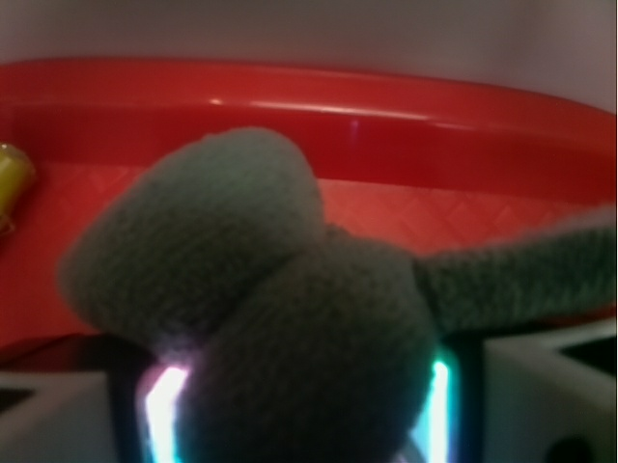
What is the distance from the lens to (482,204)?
81mm

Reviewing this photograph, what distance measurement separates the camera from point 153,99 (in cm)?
8.2

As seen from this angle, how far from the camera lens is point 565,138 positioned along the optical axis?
0.269 feet

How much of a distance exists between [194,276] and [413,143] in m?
0.066

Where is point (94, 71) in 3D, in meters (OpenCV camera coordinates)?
(-0.055, -0.045, 0.082)

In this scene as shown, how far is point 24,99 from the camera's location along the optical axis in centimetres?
8.1

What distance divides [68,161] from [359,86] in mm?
85

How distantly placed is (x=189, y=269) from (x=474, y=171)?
76 millimetres

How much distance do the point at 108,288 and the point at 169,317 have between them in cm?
1.3

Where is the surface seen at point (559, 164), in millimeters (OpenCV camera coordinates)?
(75, -20, 83)

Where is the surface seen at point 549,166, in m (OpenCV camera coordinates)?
(0.071, -0.019, 0.083)

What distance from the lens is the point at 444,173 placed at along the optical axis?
0.274 ft

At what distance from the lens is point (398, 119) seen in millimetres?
82

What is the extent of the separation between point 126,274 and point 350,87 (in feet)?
0.228

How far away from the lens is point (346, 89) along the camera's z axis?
0.082 m

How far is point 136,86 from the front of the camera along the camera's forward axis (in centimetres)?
8.2

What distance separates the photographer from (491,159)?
0.277 feet
